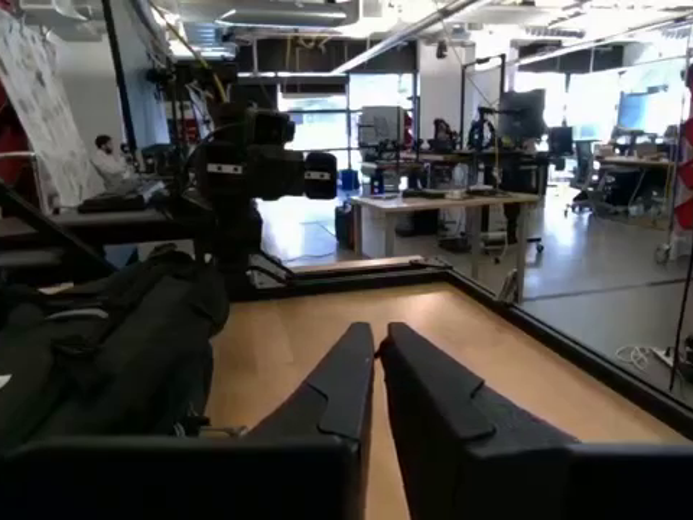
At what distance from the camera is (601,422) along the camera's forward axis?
1.390 feet

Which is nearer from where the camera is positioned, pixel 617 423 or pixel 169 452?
pixel 169 452

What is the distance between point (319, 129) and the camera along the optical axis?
5.100m

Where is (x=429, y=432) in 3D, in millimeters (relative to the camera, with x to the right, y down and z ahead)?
(12, 26, 70)

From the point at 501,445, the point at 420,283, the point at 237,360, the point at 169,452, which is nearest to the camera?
the point at 169,452

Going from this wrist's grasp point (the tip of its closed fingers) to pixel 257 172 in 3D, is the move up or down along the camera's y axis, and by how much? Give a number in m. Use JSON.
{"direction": "up", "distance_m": 0.125}

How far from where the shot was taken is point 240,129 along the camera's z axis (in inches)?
21.74

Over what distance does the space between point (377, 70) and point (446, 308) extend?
16.020 feet

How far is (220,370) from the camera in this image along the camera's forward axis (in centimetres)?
54.2

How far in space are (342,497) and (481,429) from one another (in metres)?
0.031

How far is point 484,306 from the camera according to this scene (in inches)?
28.33

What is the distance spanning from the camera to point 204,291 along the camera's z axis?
0.409 metres

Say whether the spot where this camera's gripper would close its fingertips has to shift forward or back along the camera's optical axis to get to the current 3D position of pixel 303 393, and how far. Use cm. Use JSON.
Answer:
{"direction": "back", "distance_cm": 4.0}

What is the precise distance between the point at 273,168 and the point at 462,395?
519 millimetres

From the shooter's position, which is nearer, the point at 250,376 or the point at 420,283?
the point at 250,376

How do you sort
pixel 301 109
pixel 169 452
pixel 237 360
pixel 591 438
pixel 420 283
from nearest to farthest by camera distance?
pixel 169 452 → pixel 591 438 → pixel 237 360 → pixel 420 283 → pixel 301 109

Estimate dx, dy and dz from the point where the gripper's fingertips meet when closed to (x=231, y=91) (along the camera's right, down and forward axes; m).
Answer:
(-0.164, -0.249, 0.530)

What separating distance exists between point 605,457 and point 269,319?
2.211 feet

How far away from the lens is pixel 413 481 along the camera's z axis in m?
0.081

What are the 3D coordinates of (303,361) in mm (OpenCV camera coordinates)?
(-51, 122, 563)

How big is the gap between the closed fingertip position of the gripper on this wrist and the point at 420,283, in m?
0.741

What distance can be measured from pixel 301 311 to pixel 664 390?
46.2cm

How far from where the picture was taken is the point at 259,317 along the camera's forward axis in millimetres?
699

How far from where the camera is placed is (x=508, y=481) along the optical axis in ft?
0.153

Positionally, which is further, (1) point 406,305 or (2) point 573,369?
(1) point 406,305

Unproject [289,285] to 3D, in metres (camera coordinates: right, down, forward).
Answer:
(-0.097, 0.043, 0.802)
